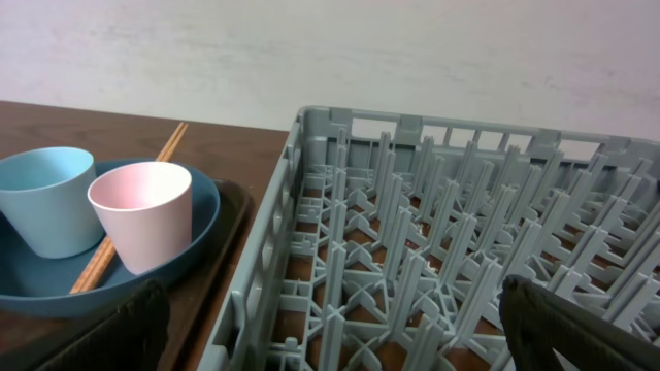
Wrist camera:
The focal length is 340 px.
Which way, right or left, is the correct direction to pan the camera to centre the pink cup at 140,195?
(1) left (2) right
(1) left
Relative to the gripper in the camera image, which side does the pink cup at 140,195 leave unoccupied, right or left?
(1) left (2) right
(2) right
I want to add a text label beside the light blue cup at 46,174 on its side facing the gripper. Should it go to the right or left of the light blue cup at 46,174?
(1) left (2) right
(2) right
